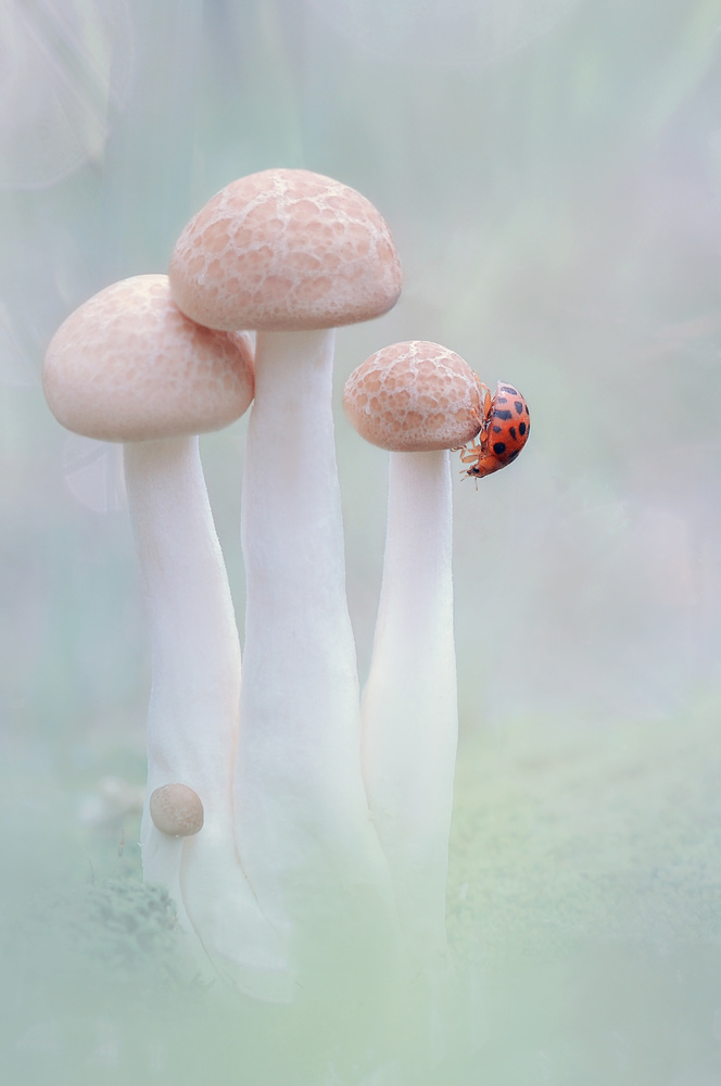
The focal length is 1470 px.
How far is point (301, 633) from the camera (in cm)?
11.4
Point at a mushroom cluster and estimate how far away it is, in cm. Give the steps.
Position in the image: (298, 730)
Endpoints: (245, 182), (324, 971)
Apparent size = √((324 − 245)² + (971 − 182)²) = 793 px
Actual size ≈ 6.2 cm
Depth = focal length × actual size ÷ apparent size = 1470 × 6.2 ÷ 793 = 11.5 cm
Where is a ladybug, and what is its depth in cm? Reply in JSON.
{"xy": [498, 431], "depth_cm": 11.5}
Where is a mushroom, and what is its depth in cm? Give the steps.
Position in the image: (294, 533)
Endpoints: (278, 169), (321, 941)
Apparent size = √((321 − 278)² + (941 − 169)²) = 773 px
Actual size ≈ 5.9 cm
Depth = focal length × actual size ÷ apparent size = 1470 × 5.9 ÷ 773 = 11.2 cm
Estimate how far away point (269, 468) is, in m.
0.110
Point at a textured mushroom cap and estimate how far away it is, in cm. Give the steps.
Position in the image: (285, 256)
Endpoints: (172, 261), (395, 252)
Apparent size = √((395 − 172)² + (261 − 252)²) = 223 px
Actual size ≈ 1.5 cm
Depth = focal length × actual size ÷ apparent size = 1470 × 1.5 ÷ 223 = 9.9 cm
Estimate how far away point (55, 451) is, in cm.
14.6
